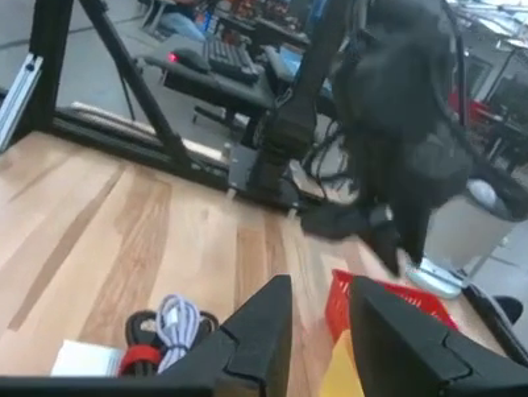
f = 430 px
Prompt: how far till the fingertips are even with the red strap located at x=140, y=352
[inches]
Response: It's 5.6 in.

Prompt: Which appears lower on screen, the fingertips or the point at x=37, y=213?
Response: The fingertips are lower in the image.

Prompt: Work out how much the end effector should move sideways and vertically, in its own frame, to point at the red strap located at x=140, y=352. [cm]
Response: You'd move 10.6 cm to the left and 13.0 cm down.

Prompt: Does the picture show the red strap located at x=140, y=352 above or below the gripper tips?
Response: The red strap located at x=140, y=352 appears below the gripper tips in the picture.

